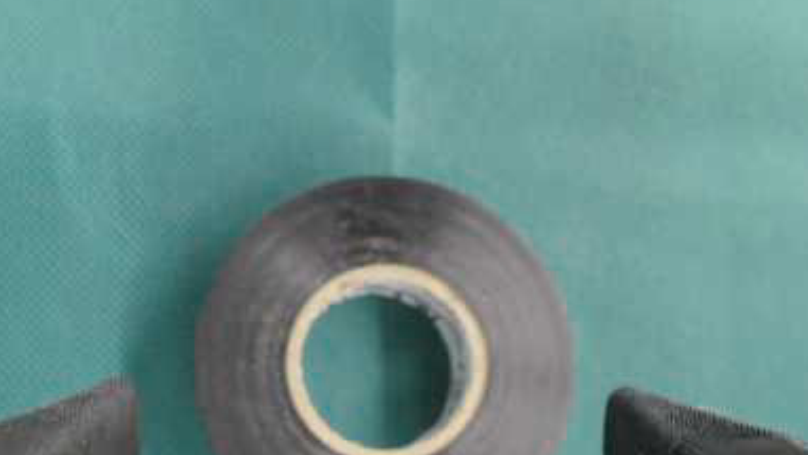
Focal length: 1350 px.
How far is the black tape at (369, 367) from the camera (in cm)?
24.8
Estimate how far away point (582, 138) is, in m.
0.28
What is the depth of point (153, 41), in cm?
26.8
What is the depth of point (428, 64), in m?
0.27
